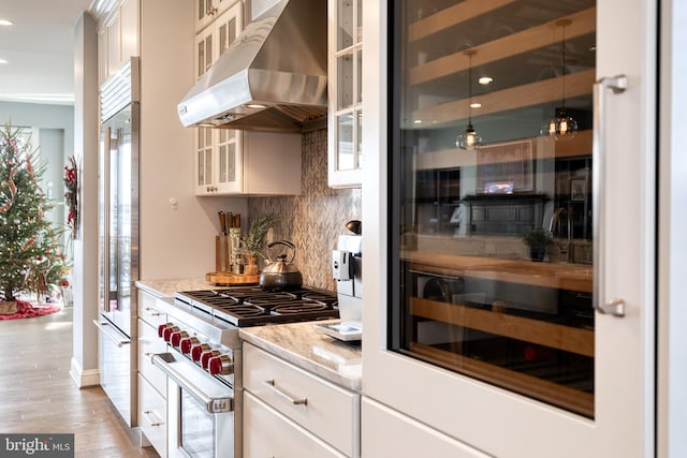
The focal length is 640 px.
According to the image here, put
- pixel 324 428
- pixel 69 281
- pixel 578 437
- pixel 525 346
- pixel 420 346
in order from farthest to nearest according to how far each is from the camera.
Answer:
pixel 69 281, pixel 324 428, pixel 420 346, pixel 525 346, pixel 578 437

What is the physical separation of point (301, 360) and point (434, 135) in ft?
2.49

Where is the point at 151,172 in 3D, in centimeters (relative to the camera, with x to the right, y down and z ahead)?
(-112, -33, 378)

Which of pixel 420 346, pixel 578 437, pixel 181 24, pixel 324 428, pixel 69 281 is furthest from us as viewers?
pixel 69 281

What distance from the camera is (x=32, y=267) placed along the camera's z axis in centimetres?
855

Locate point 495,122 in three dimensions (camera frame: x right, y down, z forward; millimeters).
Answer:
(285, -200, 1212)

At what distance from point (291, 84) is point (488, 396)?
1.67 meters

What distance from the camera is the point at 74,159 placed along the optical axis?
16.7 feet

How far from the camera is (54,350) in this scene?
20.1ft

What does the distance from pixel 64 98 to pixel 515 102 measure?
929 centimetres

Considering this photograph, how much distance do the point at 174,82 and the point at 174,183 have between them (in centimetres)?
61

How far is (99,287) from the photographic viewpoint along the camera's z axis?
470 cm

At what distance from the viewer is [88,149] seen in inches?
188

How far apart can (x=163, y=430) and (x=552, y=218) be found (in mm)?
2540

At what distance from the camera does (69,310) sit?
27.8 ft

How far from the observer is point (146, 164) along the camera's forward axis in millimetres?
3760

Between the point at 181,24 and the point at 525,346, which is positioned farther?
the point at 181,24

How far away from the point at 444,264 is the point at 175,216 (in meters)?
2.78

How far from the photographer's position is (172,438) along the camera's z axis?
2877 millimetres

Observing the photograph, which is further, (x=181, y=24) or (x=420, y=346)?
(x=181, y=24)

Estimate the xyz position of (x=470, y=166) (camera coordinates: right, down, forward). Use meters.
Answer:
(0.25, -0.12, 1.28)

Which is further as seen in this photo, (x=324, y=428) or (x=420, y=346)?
(x=324, y=428)

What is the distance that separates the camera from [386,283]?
144 centimetres
